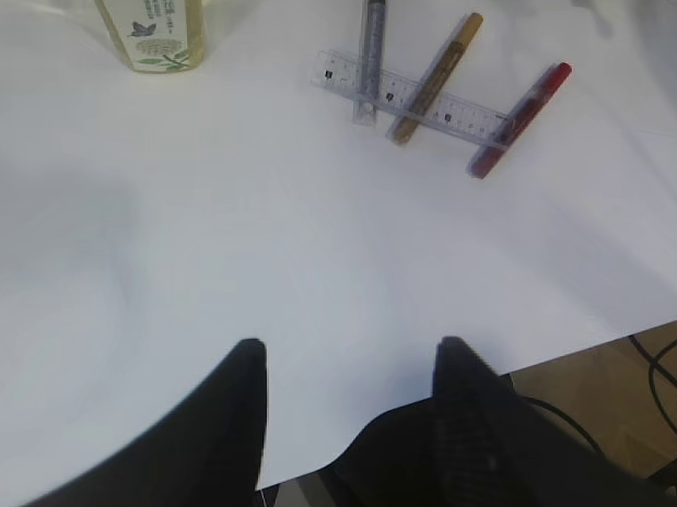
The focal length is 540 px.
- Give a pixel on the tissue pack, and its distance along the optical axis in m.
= No tissue pack in view
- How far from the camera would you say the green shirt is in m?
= Can't see any green shirt
